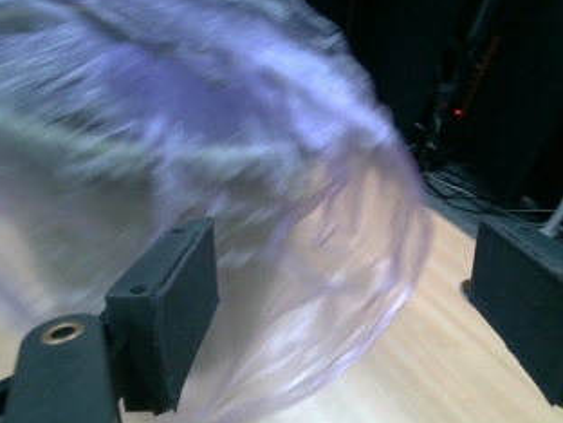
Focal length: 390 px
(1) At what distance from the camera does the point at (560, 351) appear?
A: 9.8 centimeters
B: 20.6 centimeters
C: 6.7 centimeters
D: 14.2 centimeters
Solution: C
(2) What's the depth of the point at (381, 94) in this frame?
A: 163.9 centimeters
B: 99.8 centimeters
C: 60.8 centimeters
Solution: A
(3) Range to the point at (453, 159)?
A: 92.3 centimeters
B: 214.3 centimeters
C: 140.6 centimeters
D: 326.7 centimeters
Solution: B
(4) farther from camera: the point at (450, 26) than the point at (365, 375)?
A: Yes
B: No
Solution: A
